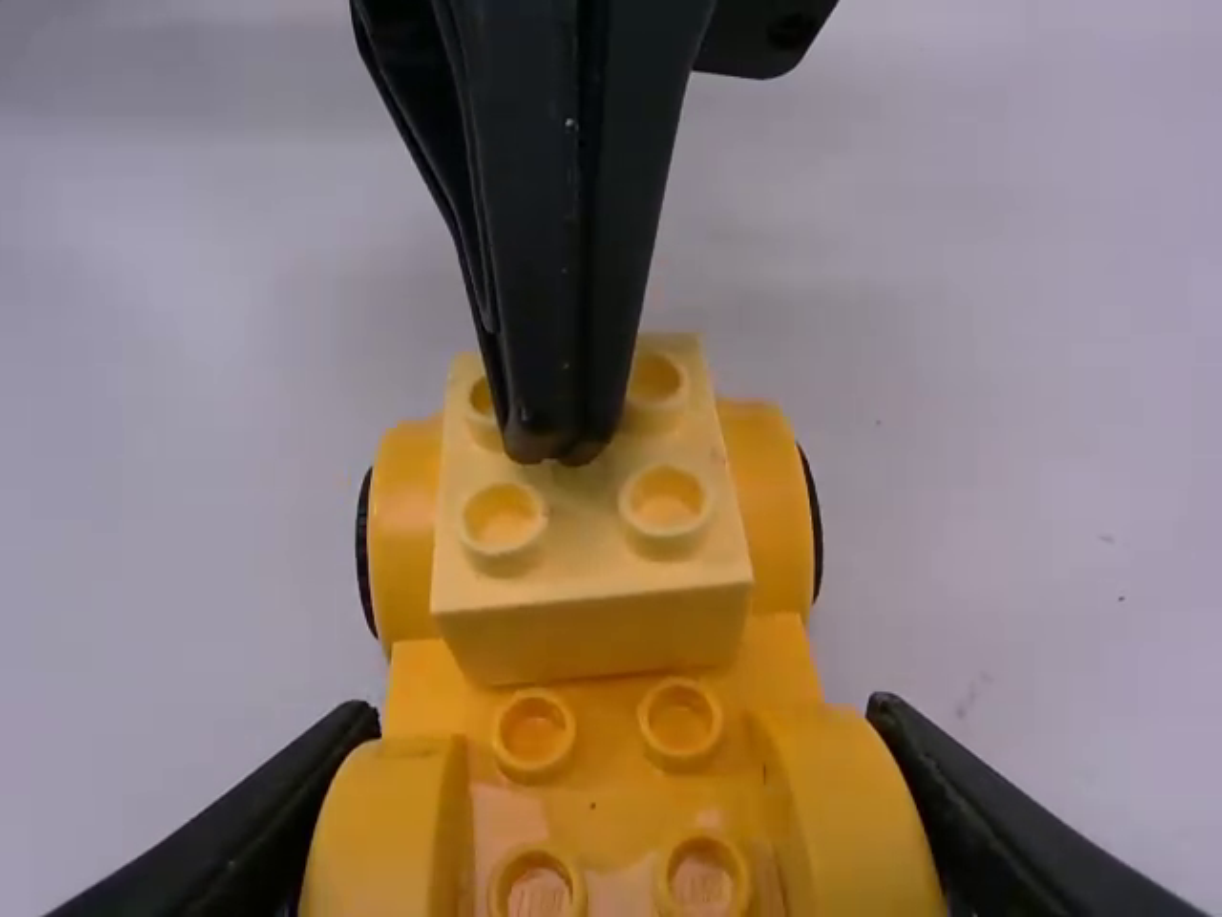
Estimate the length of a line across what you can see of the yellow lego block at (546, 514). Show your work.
True size ≈ 3.2 cm
Edge pixels: (437, 526), (735, 495)
Size in pixels = √((735 - 437)² + (526 - 495)²) = 300 px
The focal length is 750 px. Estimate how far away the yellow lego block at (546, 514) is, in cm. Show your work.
Depth = focal length × true size / size in pixels = 750 × 3.2 / 300 = 8.0 cm
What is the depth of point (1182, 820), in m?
0.096
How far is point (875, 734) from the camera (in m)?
0.077
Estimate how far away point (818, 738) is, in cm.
7.6
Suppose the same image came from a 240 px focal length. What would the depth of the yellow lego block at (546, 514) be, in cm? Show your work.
Depth = focal length × true size / size in pixels = 240 × 3.2 / 300 = 2.6 cm
